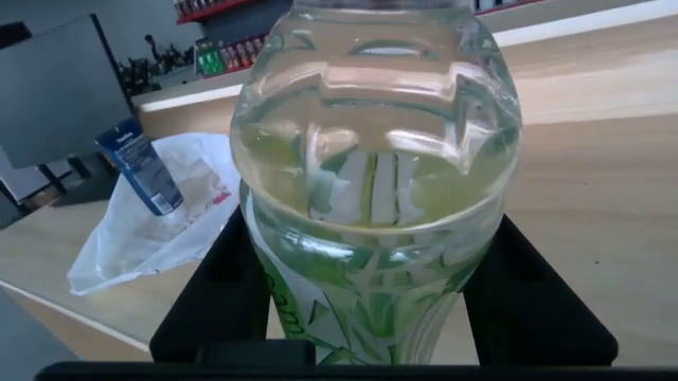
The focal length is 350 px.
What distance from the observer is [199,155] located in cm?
67.9

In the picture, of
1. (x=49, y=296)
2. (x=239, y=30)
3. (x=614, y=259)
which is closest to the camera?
(x=614, y=259)

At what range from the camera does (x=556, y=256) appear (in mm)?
338

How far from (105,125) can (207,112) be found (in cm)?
24.8

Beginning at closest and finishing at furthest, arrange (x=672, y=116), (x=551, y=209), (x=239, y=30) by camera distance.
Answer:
(x=551, y=209) < (x=672, y=116) < (x=239, y=30)

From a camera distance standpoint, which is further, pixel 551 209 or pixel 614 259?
pixel 551 209

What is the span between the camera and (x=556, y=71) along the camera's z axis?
18.97 inches

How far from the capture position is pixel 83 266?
1.821 feet

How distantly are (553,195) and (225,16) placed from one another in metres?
2.39

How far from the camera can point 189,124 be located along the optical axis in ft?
3.13

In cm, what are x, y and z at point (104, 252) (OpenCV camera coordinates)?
(-37.4, 10.2, 55.3)

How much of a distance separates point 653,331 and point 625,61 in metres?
0.36

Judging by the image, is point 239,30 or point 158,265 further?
point 239,30

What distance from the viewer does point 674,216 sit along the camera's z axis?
1.094ft

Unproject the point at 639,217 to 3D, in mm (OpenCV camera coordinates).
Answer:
(303, 28, 344)

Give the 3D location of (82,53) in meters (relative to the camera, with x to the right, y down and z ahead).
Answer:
(-0.576, -0.308, 0.776)

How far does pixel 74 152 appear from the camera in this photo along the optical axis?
953 mm

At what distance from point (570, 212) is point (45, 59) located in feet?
3.62

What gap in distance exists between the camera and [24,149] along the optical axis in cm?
101.6

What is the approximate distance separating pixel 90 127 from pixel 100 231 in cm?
44.1

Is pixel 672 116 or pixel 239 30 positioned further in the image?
pixel 239 30

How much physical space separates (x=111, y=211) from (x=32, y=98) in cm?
56.9

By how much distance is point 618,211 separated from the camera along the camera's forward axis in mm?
357
